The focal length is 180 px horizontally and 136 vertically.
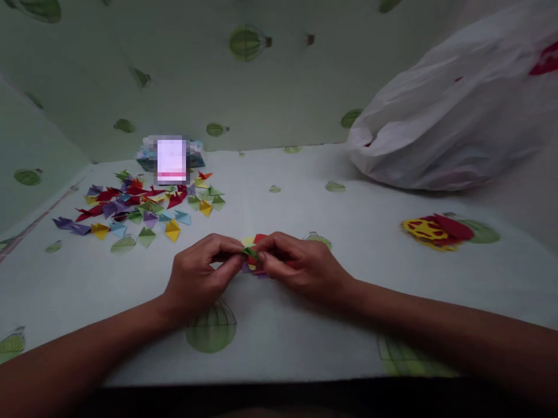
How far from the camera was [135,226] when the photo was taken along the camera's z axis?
1.022ft

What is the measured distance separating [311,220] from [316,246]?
17.6cm

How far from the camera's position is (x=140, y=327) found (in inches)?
5.90

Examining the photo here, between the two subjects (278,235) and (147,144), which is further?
(147,144)

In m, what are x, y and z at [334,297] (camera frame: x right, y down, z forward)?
(0.051, 0.113, 0.186)

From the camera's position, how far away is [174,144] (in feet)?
1.52

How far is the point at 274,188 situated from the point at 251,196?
64 mm

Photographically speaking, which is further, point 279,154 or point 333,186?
point 279,154

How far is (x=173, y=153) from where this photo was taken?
1.502 feet

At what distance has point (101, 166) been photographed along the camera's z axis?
47.3 centimetres

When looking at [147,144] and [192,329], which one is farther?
[147,144]

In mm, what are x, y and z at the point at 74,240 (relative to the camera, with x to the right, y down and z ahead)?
(-390, 79, 270)

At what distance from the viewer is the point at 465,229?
37.3 cm

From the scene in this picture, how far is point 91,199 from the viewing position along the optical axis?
34.5 centimetres

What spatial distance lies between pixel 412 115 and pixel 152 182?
595 millimetres

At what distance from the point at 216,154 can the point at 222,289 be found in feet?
1.69

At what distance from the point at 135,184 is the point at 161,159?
12.2 cm

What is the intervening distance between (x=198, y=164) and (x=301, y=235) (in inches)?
14.87

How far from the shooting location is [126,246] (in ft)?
0.91

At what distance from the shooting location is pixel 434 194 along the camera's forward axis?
0.46 m

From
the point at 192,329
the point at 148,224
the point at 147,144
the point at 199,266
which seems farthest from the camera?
the point at 147,144

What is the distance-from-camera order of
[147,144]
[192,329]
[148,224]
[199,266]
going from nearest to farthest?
[199,266], [192,329], [148,224], [147,144]

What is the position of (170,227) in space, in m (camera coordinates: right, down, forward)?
(-0.202, 0.047, 0.304)
